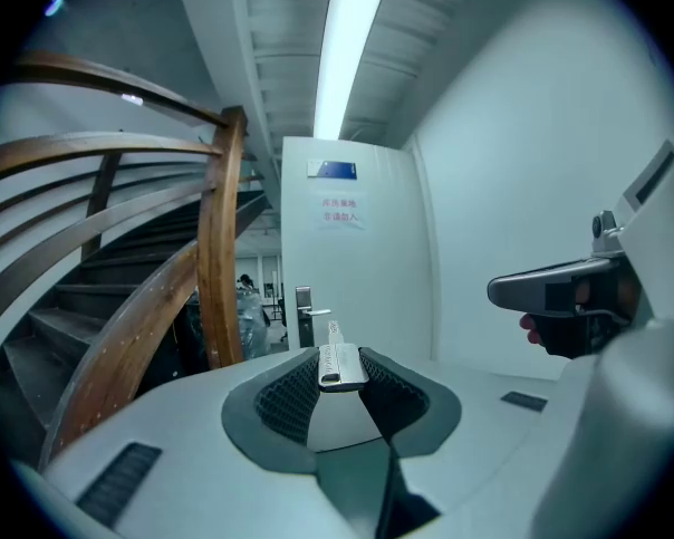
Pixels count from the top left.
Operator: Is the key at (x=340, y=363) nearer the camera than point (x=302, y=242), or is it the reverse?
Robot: The key at (x=340, y=363)
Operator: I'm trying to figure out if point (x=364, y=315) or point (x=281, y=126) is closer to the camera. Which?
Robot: Point (x=364, y=315)
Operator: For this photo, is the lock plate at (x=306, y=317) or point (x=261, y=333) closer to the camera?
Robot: The lock plate at (x=306, y=317)
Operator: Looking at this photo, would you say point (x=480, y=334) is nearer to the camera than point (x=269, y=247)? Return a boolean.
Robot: True
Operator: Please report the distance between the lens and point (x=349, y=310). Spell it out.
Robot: Eight hundred forty-six millimetres
